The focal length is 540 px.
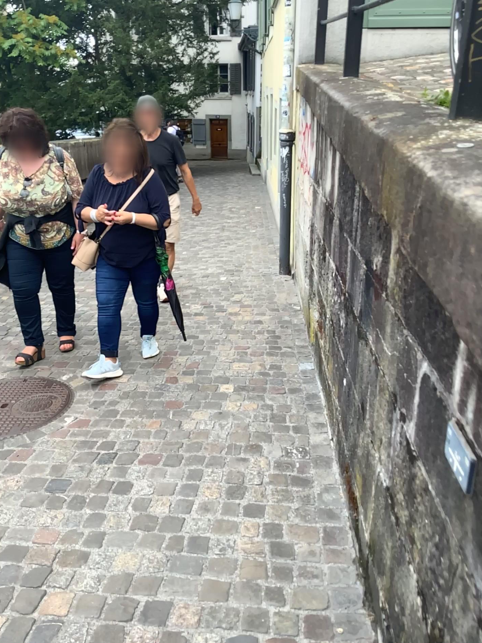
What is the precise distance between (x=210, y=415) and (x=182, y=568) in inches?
41.1

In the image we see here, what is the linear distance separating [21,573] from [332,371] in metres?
1.60

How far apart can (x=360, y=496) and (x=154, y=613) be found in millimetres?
747

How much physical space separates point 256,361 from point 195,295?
1.47m

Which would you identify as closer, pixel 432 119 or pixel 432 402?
pixel 432 402

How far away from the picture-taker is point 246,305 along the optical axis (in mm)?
4479

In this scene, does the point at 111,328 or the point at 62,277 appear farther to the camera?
the point at 62,277

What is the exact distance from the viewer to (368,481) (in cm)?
171

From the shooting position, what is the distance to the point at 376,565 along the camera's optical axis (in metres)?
1.58

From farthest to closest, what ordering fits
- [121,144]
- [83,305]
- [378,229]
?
[83,305], [121,144], [378,229]

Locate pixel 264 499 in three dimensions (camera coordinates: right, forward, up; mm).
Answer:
(93, 2159, -712)

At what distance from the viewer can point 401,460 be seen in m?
1.31

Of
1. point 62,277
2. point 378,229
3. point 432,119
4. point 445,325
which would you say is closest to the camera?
point 445,325

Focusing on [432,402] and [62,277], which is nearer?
[432,402]

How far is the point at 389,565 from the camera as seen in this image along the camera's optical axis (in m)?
1.45

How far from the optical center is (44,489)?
226 cm

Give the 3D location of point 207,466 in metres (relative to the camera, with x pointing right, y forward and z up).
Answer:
(-0.15, 2.39, -0.64)

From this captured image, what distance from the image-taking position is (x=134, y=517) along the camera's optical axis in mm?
2077

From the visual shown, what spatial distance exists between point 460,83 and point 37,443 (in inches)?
91.9

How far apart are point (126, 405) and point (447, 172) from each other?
7.91ft

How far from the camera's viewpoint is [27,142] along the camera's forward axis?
306cm

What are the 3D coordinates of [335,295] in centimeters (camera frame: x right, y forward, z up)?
(46, 259, 13)

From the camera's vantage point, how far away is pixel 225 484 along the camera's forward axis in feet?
7.41
